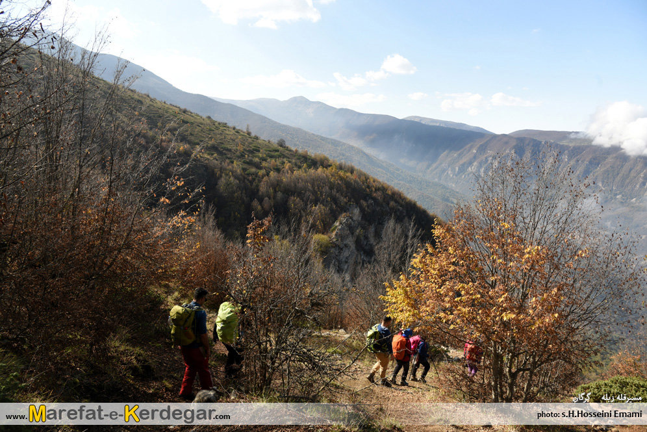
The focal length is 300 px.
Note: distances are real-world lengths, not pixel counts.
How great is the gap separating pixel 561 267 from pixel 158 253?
29.3ft

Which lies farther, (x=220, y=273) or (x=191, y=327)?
(x=220, y=273)

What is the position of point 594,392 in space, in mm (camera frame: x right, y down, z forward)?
(5960, 3869, 6656)

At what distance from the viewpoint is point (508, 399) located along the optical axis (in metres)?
6.45

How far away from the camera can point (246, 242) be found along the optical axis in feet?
19.6

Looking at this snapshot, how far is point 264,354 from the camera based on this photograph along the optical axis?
4.41 m

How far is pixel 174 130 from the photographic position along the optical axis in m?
47.1

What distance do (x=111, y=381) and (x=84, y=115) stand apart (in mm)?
5218

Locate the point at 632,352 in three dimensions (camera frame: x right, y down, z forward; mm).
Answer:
(19392, 8564, 19016)

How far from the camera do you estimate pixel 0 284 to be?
3676mm

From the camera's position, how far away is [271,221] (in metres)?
6.23

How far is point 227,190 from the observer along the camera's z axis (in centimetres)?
4759

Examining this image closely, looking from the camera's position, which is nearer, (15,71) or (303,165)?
(15,71)

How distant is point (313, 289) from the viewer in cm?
492

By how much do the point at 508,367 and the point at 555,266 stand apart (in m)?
2.38

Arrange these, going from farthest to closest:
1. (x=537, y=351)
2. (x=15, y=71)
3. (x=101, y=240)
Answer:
(x=537, y=351), (x=101, y=240), (x=15, y=71)

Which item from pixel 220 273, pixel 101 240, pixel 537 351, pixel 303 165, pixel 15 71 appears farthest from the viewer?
pixel 303 165

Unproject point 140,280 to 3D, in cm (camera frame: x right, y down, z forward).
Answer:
(-364, 129, 603)

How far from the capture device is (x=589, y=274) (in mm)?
8211

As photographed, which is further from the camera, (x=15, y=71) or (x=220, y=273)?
(x=220, y=273)

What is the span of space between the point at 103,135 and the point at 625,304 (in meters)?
13.4

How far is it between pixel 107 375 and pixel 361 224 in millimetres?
59848

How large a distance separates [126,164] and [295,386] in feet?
17.4
